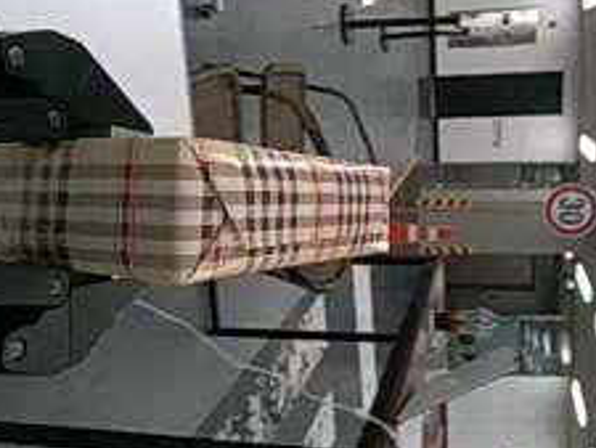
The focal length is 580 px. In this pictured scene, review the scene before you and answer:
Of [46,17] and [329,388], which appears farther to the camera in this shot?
[329,388]

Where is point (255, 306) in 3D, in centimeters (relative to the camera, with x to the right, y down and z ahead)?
(-19.1, 39.5, 286.8)

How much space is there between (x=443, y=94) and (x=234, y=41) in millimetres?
7688

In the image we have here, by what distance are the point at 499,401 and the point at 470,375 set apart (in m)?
9.343

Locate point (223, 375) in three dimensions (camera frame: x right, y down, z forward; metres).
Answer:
(-0.303, 0.645, 2.568)

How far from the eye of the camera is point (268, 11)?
10.110 ft

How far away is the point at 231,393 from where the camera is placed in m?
2.639

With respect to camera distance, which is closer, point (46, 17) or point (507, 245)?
point (46, 17)

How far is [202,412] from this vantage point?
2.408m

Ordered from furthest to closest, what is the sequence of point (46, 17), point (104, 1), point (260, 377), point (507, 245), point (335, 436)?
point (507, 245)
point (335, 436)
point (260, 377)
point (104, 1)
point (46, 17)

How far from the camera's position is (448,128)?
9.825 m

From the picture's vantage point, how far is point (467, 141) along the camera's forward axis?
979.5 centimetres

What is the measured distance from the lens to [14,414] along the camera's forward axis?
1.541m

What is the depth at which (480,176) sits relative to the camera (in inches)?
383.70

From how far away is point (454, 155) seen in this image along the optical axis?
9921mm

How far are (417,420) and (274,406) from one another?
1.926 m

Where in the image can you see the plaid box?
[157, 208]

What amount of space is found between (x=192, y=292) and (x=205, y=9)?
3.651ft
